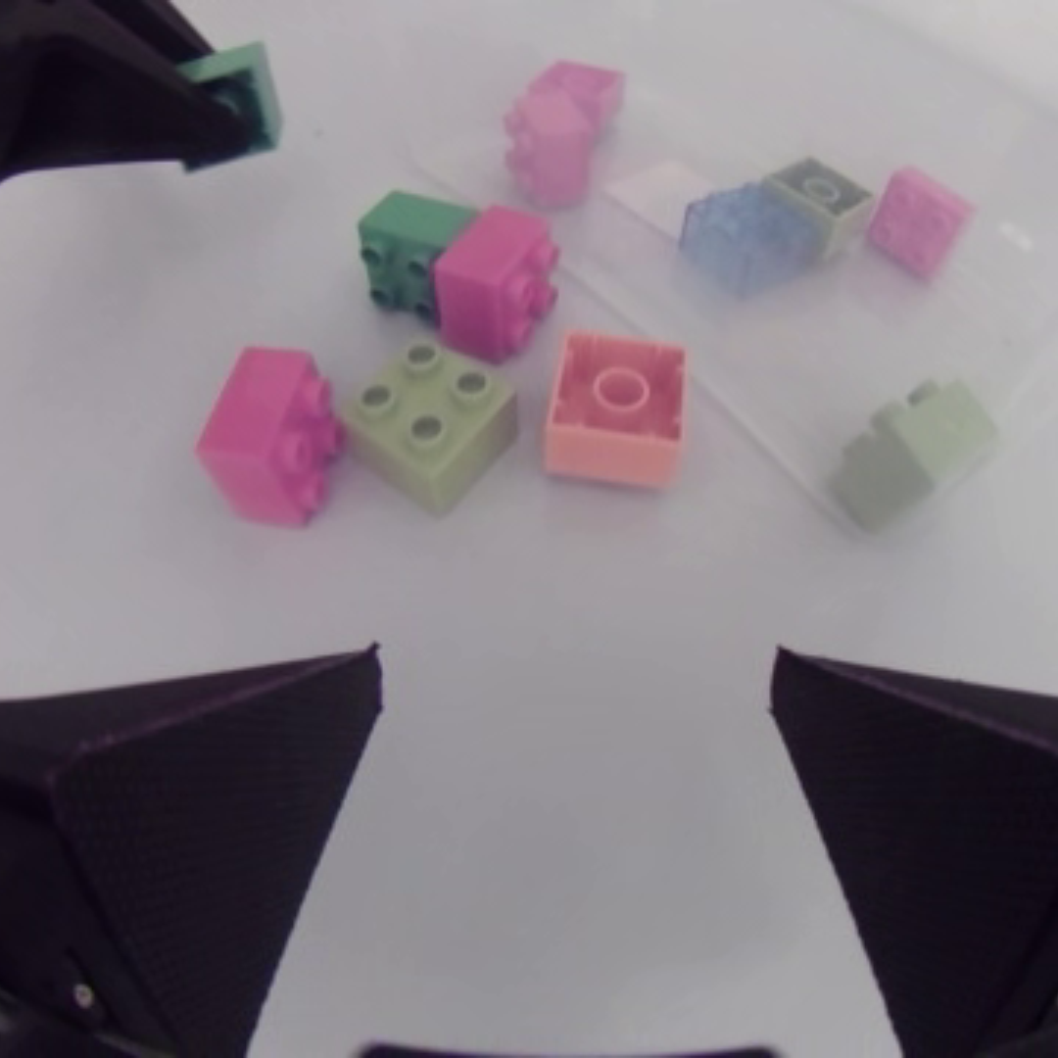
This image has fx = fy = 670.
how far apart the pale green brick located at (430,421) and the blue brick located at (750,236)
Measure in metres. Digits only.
0.118
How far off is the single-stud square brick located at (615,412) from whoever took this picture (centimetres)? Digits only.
15.5
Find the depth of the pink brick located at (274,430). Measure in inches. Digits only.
5.3
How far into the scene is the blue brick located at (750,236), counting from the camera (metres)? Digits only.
0.195
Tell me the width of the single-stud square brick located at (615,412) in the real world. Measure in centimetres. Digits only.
3.1
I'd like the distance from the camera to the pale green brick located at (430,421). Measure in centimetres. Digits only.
15.0
